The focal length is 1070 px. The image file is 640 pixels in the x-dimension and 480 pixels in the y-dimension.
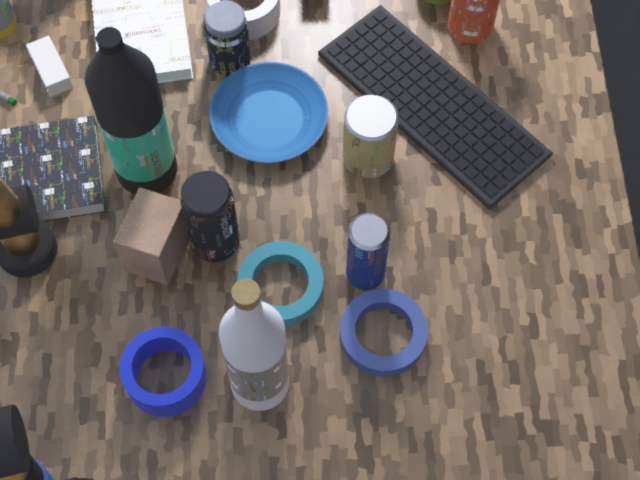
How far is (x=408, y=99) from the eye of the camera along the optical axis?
5.157 ft

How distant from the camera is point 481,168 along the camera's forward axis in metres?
1.521

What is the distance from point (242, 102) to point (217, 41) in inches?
4.02

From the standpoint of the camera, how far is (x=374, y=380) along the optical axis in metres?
1.401

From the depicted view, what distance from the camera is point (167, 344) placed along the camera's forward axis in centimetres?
139.9

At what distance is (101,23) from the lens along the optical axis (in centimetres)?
162.1

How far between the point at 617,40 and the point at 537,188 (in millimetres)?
1298

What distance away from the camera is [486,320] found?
4.718 ft

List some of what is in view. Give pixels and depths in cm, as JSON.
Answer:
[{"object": "can", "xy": [369, 136], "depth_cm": 143.6}, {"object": "plate", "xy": [268, 112], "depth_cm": 157.7}]

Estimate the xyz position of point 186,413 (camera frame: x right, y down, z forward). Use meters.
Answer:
(-0.172, 0.223, 1.382)

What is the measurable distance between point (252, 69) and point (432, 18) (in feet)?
0.971

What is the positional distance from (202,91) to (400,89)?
294mm

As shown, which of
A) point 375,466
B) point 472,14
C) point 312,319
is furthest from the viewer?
point 472,14

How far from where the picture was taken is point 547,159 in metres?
1.543

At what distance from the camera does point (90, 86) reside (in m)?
1.314

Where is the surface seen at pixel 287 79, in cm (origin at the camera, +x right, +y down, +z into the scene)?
(-4.8, -23.8, 159.1)

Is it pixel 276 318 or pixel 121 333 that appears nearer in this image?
pixel 276 318
